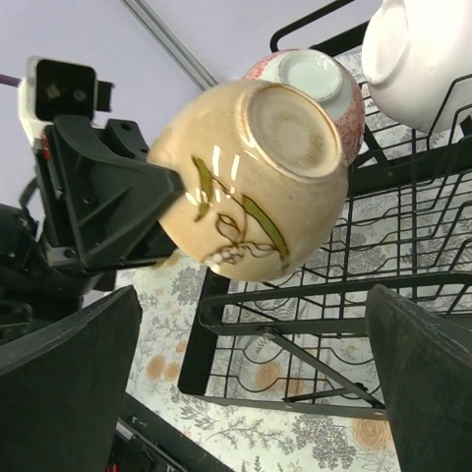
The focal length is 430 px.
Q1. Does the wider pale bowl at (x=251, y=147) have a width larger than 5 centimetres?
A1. Yep

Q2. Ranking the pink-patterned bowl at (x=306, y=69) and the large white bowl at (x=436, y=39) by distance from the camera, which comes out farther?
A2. pink-patterned bowl

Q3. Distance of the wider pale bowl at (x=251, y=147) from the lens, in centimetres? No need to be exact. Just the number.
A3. 20

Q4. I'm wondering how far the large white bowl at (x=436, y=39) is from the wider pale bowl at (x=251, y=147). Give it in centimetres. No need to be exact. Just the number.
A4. 14

